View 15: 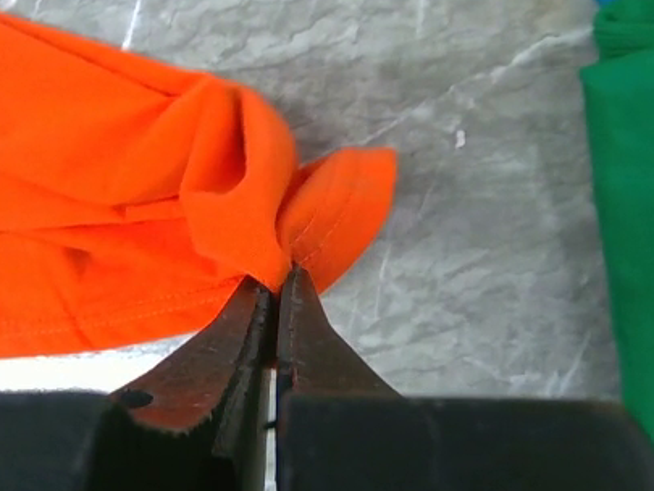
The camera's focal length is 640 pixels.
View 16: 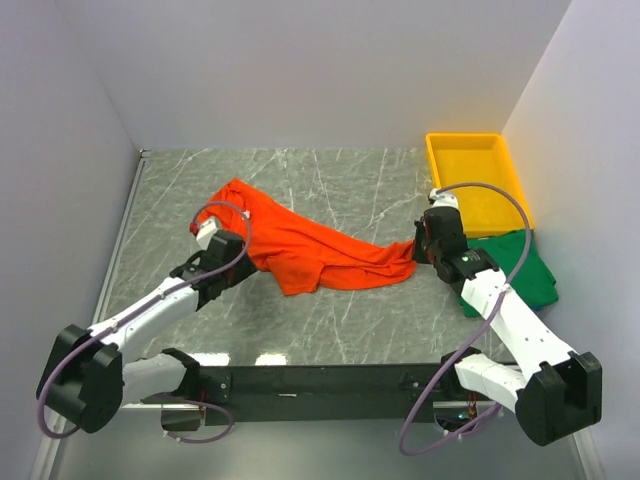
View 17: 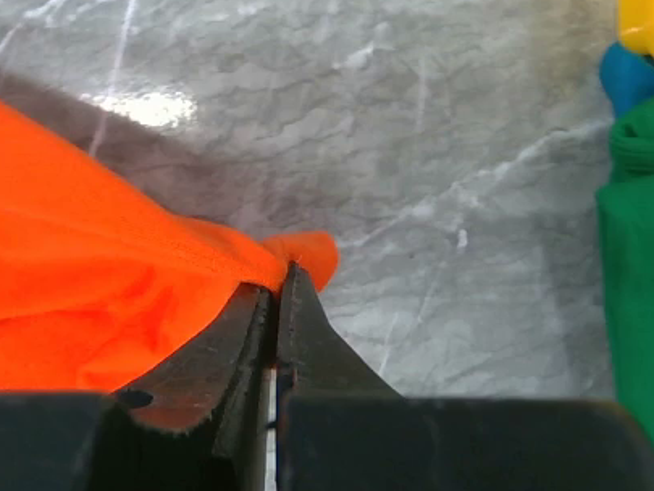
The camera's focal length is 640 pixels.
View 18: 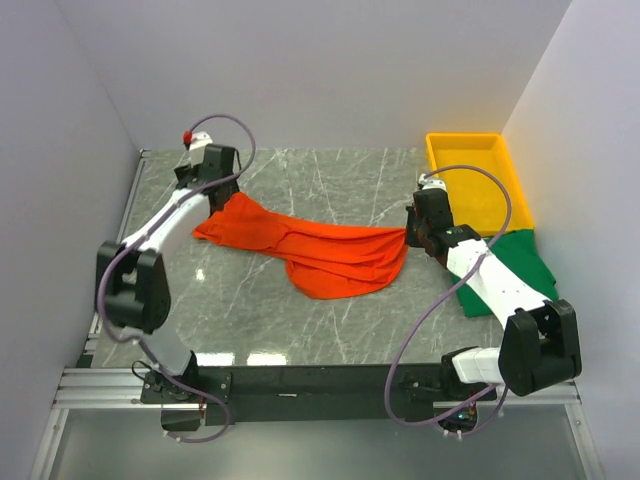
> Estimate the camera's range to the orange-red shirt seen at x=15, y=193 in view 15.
26.5 cm
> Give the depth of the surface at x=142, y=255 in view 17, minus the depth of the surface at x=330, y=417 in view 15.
22.5 cm
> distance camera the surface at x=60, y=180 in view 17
25.6 cm
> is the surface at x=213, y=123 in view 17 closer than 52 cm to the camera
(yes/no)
yes
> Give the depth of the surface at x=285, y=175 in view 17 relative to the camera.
25.6 cm
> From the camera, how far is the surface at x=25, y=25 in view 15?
27.4 cm
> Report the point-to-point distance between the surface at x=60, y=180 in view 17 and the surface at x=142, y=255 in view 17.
4.6 cm
